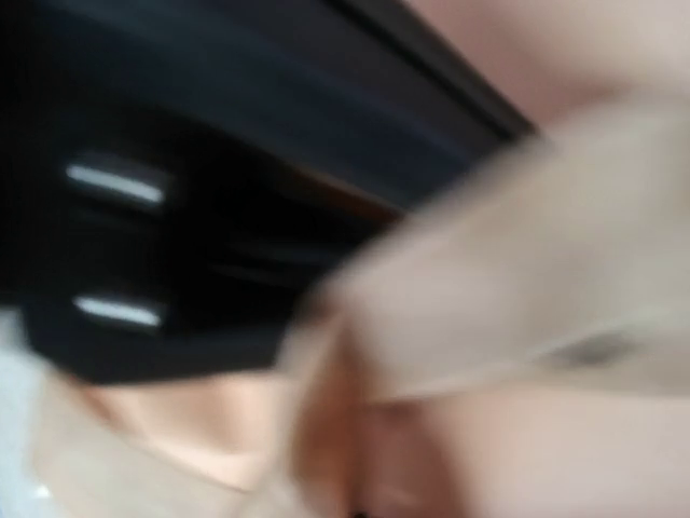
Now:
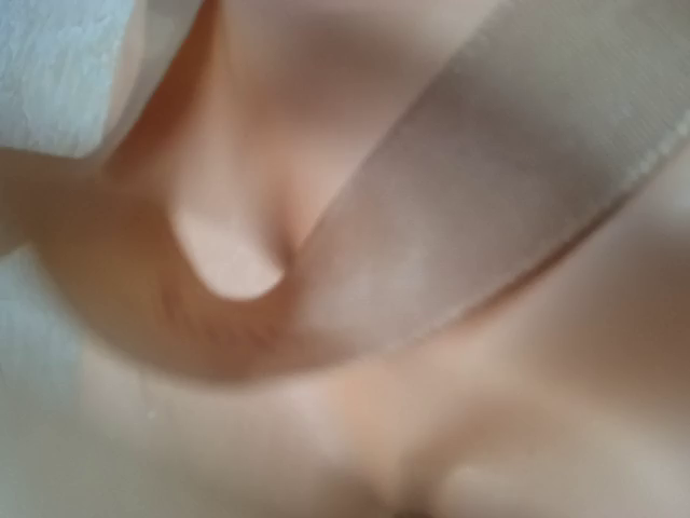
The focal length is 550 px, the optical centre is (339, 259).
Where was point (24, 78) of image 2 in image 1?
out of view
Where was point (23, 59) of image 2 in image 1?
out of view
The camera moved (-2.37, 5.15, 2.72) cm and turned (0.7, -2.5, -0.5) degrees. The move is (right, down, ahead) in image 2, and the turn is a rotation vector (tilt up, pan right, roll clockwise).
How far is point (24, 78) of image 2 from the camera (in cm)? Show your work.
In image 1: out of view, so can't triangulate
Depth by eye ≈ 33.7 cm
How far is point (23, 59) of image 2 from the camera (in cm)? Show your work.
In image 1: out of view, so can't triangulate
Depth by eye ≈ 34.9 cm
